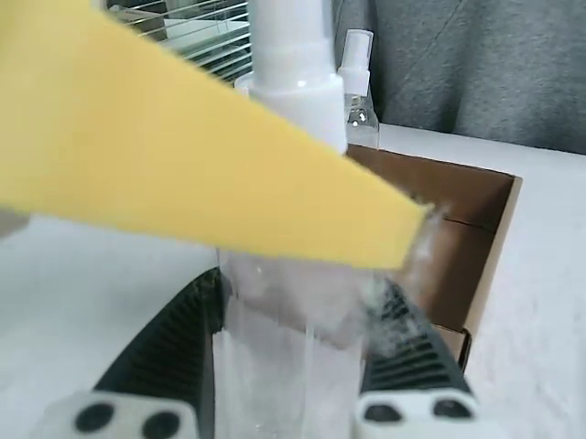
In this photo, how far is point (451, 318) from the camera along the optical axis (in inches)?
10.91

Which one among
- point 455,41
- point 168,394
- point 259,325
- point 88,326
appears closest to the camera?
point 168,394

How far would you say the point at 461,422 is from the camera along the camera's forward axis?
0.239 ft

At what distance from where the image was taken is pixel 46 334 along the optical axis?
27.6cm

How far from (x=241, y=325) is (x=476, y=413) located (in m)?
0.070

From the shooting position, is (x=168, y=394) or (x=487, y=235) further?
(x=487, y=235)

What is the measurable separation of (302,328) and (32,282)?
283 mm

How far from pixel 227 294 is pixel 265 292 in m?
0.014

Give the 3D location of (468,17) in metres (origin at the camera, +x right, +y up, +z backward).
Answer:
(0.167, 0.207, -0.424)

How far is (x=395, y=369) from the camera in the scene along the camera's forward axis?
0.090 m

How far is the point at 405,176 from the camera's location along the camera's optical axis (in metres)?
0.361

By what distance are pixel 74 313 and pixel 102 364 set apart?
0.178ft

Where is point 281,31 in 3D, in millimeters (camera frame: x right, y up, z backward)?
(-5, 37, -82)

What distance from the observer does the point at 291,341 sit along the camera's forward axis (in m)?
0.123

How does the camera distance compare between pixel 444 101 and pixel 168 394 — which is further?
pixel 444 101

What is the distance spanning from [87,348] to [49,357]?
2.3 cm

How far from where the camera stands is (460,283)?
301 millimetres

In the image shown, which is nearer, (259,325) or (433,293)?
(259,325)

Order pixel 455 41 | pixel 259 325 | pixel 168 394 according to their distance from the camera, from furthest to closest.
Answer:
pixel 455 41, pixel 259 325, pixel 168 394

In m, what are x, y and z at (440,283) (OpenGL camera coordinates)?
(0.100, -0.047, -0.303)

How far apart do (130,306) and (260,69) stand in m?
0.249

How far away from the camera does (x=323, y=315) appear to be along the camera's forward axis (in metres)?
0.118

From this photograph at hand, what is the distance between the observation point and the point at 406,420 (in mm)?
73
